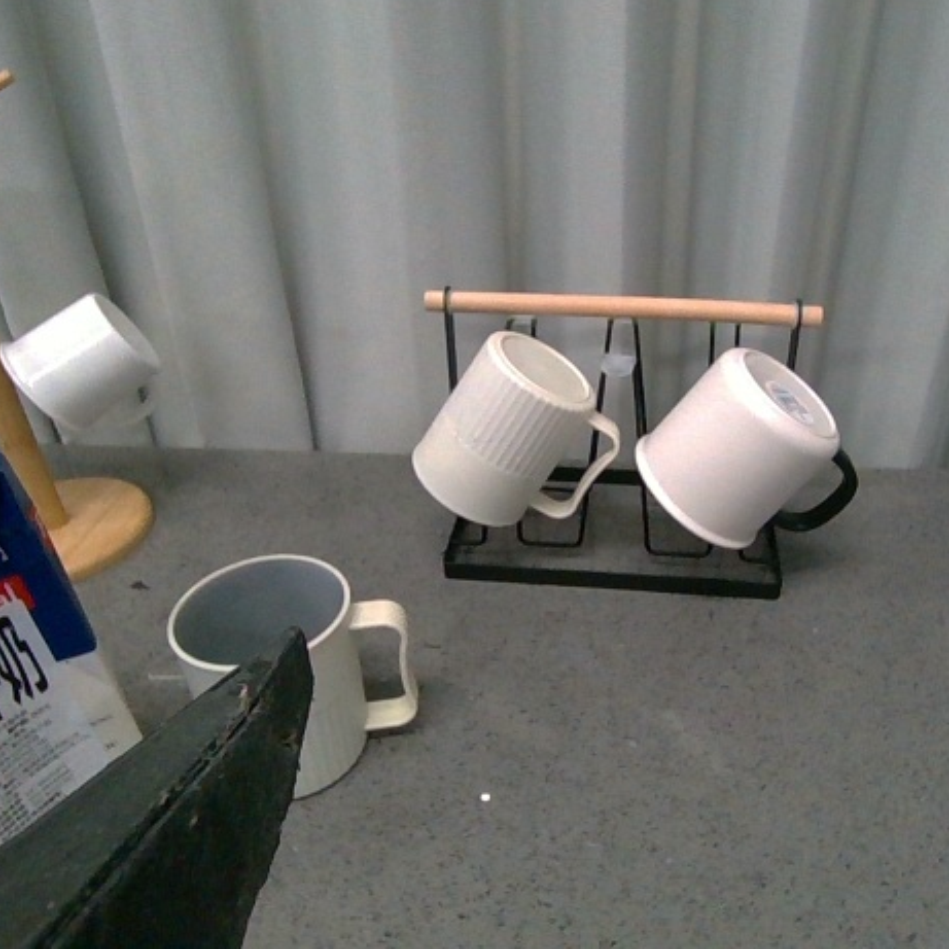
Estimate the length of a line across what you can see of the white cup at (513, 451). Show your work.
Physical size ≈ 11.6 cm
Edges: (467, 519), (573, 365)
Apparent size = √((573 − 467)² + (519 − 365)²) = 187 px
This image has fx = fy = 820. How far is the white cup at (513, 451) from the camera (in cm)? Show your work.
Depth = focal length × physical size / apparent size = 820 × 11.6 / 187 = 50.9 cm
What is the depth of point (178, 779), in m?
0.071
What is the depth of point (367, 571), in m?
0.566
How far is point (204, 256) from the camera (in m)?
0.613
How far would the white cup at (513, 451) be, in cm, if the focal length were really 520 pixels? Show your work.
Depth = focal length × physical size / apparent size = 520 × 11.6 / 187 = 32.3 cm
